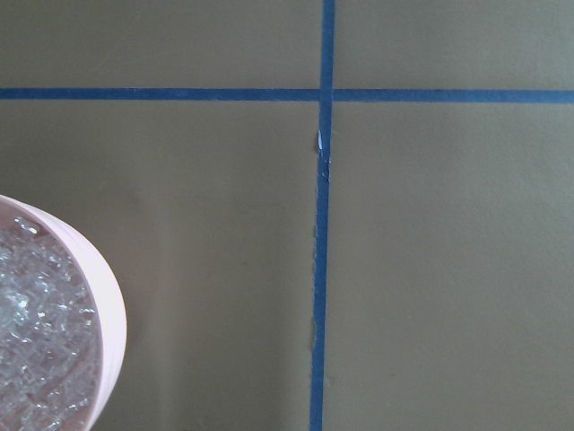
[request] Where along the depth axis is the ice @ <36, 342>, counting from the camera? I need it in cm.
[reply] The ice @ <36, 342> sits about 31 centimetres away.
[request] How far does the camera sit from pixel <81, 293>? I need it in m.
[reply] 0.31 metres or so.
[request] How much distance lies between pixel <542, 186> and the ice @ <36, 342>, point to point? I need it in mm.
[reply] My estimate is 402 millimetres.
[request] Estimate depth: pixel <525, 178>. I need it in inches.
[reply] Somewhere near 13 inches.
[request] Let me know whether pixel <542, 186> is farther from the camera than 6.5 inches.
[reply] Yes.
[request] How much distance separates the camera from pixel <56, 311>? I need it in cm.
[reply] About 31 centimetres from the camera.
